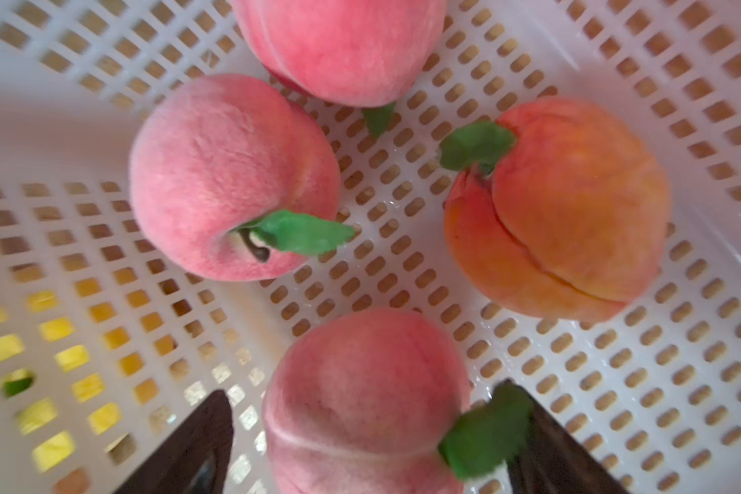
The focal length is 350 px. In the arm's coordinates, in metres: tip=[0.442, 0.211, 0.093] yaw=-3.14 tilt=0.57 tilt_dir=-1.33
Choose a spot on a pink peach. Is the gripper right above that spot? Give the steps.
Pink peach: at (353, 362)
Going straight down, the gripper lands at: (369, 407)
Offset right in the image ≈ -0.004 m
Offset up in the image ≈ 0.011 m
Image right, in the arm's axes = (cos(yaw), sin(yaw)) = (cos(-3.14), sin(-3.14)) = (-1.000, -0.002)
Image up, in the arm's axes = (-sin(yaw), cos(yaw)) = (0.002, -1.000)
Move = offset right × image right + offset up × image up = -0.004 × (-1.000, -0.002) + 0.011 × (0.002, -1.000) = (0.004, -0.011) m
Goal = tip + move = (0.442, 0.211) + (0.004, -0.011) = (0.446, 0.200) m
Length of the move = √(0.004² + (-0.011)²) = 0.012 m
Lined up (within 0.02 m)? 0.012 < 0.02, so yes
